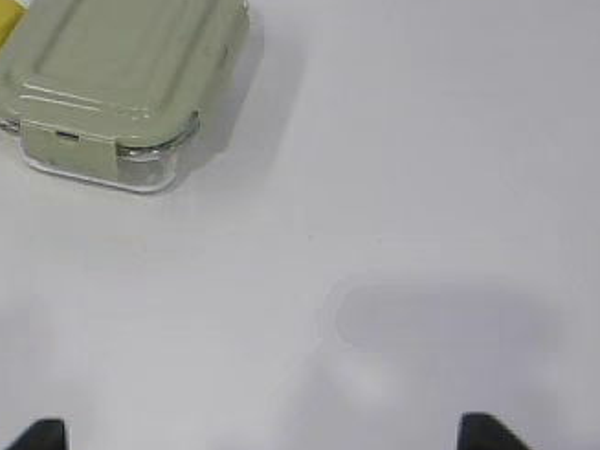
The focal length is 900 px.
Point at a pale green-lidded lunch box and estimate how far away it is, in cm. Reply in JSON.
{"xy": [114, 65], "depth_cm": 42.7}
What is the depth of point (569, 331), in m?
0.417
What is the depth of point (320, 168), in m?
0.470
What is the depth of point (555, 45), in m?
0.532
